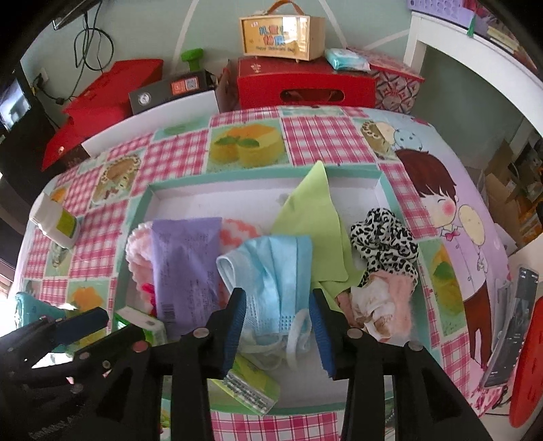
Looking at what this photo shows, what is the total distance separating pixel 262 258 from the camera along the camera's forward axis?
15.5 centimetres

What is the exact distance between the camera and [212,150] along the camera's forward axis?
28.4 centimetres

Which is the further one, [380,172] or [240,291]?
[380,172]

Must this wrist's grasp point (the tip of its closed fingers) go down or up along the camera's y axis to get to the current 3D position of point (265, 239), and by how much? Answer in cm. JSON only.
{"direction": "up", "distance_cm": 3.6}

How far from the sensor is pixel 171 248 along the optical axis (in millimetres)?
149

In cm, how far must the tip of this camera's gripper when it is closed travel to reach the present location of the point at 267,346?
4.4

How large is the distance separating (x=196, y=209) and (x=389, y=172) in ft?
0.861

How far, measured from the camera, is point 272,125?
0.996 ft

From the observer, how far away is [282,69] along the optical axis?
36.4 centimetres

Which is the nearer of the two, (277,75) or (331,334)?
(331,334)

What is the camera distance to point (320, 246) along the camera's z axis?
18.4 cm

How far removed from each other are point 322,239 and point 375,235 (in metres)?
0.050

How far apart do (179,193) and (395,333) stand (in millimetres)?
267

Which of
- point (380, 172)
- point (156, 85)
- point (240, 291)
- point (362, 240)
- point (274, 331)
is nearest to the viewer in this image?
point (240, 291)

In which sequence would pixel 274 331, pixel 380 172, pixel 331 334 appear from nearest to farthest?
1. pixel 331 334
2. pixel 274 331
3. pixel 380 172

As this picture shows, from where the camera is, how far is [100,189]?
0.910 feet

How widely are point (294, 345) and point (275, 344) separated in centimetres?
1.7

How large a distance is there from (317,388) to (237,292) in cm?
12.0

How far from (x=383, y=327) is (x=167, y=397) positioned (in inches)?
7.38

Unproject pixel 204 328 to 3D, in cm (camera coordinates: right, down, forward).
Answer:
(-3.0, 3.8, 8.0)

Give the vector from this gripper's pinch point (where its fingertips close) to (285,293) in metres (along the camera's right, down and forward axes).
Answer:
(0.006, 0.001, 0.010)

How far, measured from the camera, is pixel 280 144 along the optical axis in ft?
0.924

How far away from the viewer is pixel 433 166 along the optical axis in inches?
9.93

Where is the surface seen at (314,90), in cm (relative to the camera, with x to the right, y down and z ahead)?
(8.9, -33.7, 38.1)

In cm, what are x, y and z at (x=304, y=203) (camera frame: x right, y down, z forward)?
(2.9, -3.7, 21.0)

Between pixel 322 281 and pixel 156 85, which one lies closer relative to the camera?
pixel 322 281

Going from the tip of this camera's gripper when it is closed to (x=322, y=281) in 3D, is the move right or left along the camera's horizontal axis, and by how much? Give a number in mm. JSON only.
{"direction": "right", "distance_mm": 36}
